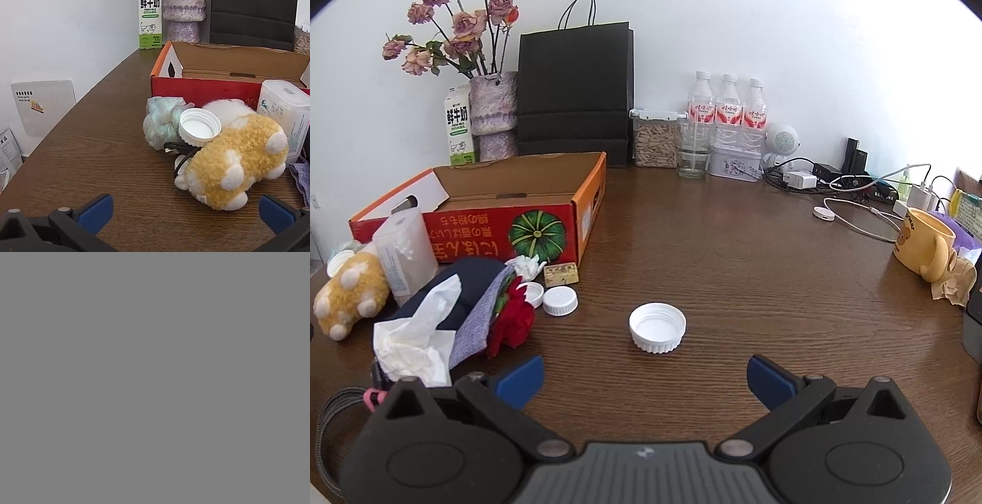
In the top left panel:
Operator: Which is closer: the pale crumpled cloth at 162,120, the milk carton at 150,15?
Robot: The pale crumpled cloth
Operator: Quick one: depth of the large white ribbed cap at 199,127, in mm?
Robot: Around 212 millimeters
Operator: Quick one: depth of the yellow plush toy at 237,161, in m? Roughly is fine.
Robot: Around 0.17 meters
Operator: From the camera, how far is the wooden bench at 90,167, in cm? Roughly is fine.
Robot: Around 26 centimeters
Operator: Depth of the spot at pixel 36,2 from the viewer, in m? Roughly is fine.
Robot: Around 0.80 meters
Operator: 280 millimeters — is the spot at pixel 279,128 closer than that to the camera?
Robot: Yep
